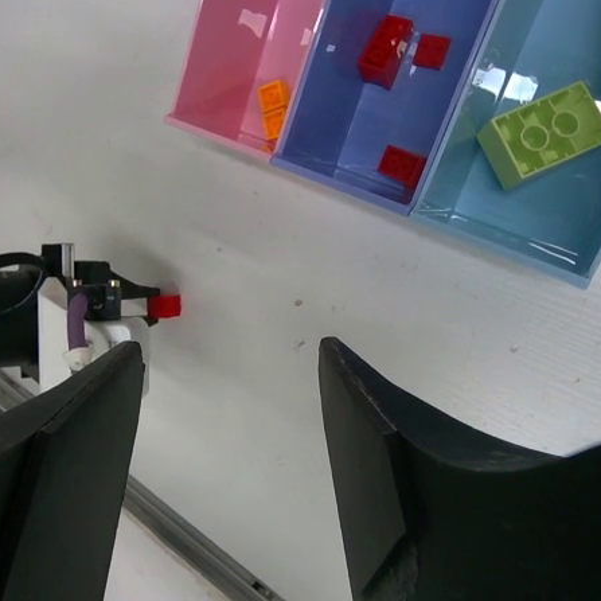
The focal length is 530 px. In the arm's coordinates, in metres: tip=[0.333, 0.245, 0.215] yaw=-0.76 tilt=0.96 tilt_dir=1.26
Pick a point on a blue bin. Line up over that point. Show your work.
Blue bin: at (551, 36)
Going straight down, the gripper lands at: (413, 300)
Offset right in the picture ≈ 0.071 m
Offset up in the picture ≈ 0.131 m
Picture right, in the arm's axes = (cos(yaw), sin(yaw)) = (cos(-0.76), sin(-0.76)) = (0.725, -0.689)
Picture up, in the arm's axes = (-sin(yaw), cos(yaw)) = (0.689, 0.725)
Move = offset right × picture right + offset up × picture up = 0.071 × (0.725, -0.689) + 0.131 × (0.689, 0.725) = (0.142, 0.046) m
Goal = tip + move = (0.333, 0.245) + (0.142, 0.046) = (0.475, 0.291) m
Distance to move = √(0.142² + 0.046²) = 0.149 m
Lined up before moving (within 0.02 m)? 0.149 ≥ 0.02, so no
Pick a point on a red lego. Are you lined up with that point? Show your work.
Red lego: at (382, 57)
Going straight down, the gripper lands at: (413, 300)
Offset right in the picture ≈ -0.009 m
Offset up in the picture ≈ 0.134 m
Picture right, in the arm's axes = (cos(yaw), sin(yaw)) = (cos(-0.76), sin(-0.76)) = (0.725, -0.689)
Picture up, in the arm's axes = (-sin(yaw), cos(yaw)) = (0.689, 0.725)
Move = offset right × picture right + offset up × picture up = -0.009 × (0.725, -0.689) + 0.134 × (0.689, 0.725) = (0.086, 0.103) m
Goal = tip + move = (0.333, 0.245) + (0.086, 0.103) = (0.419, 0.348) m
Distance to move = √(0.086² + 0.103²) = 0.134 m
Lined up (within 0.02 m)? 0.134 ≥ 0.02, so no
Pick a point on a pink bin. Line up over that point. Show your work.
Pink bin: at (262, 2)
Going straight down, the gripper lands at: (413, 300)
Offset right in the picture ≈ -0.081 m
Offset up in the picture ≈ 0.181 m
Picture right, in the arm's axes = (cos(yaw), sin(yaw)) = (cos(-0.76), sin(-0.76)) = (0.725, -0.689)
Picture up, in the arm's axes = (-sin(yaw), cos(yaw)) = (0.689, 0.725)
Move = offset right × picture right + offset up × picture up = -0.081 × (0.725, -0.689) + 0.181 × (0.689, 0.725) = (0.066, 0.187) m
Goal = tip + move = (0.333, 0.245) + (0.066, 0.187) = (0.399, 0.432) m
Distance to move = √(0.066² + 0.187²) = 0.198 m
Lined up before moving (within 0.02 m)? 0.198 ≥ 0.02, so no
